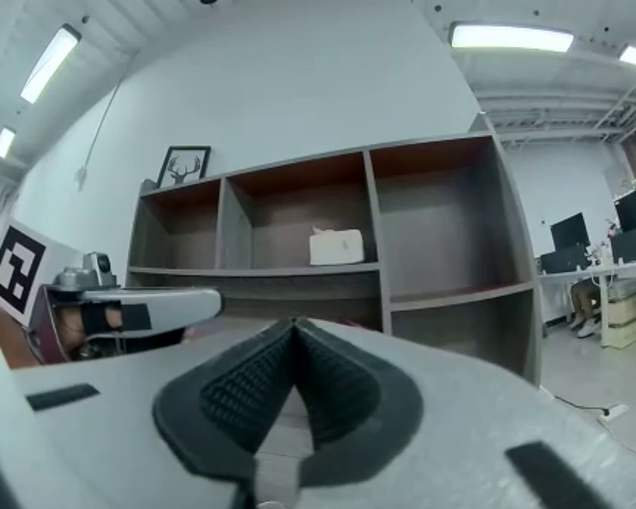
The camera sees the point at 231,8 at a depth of 807 millimetres.
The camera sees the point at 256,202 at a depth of 566 millimetres.
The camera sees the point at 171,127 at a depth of 721 millimetres.
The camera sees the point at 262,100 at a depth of 621 millimetres.
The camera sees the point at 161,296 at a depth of 131 millimetres.
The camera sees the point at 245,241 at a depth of 523 millimetres.
